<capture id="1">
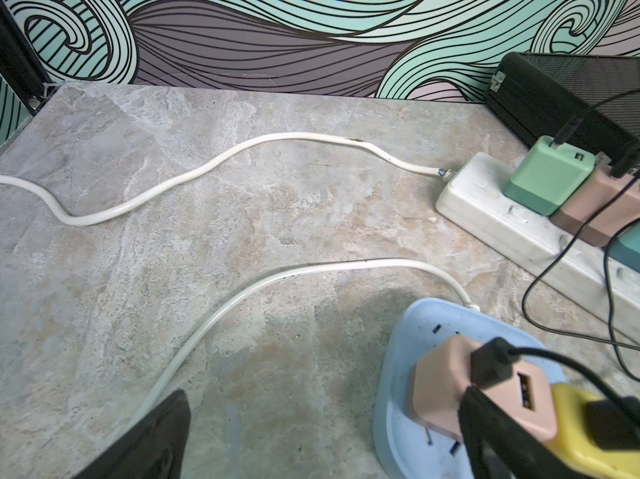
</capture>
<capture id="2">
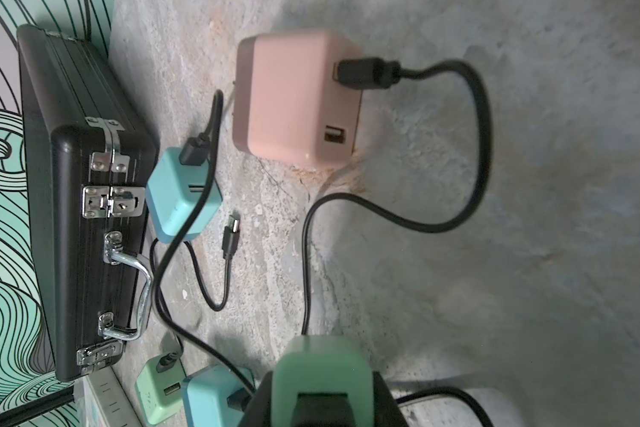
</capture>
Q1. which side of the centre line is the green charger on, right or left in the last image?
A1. left

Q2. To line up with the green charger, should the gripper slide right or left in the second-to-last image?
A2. right

